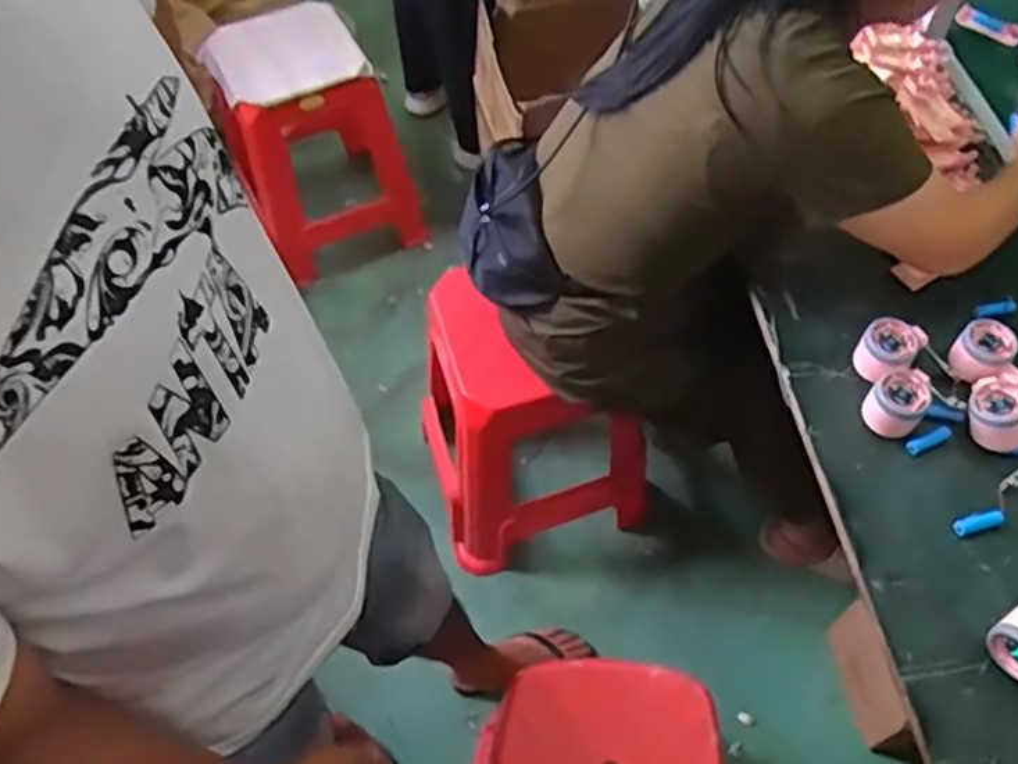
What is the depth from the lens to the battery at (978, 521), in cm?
86.1
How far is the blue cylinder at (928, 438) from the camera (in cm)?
90.4
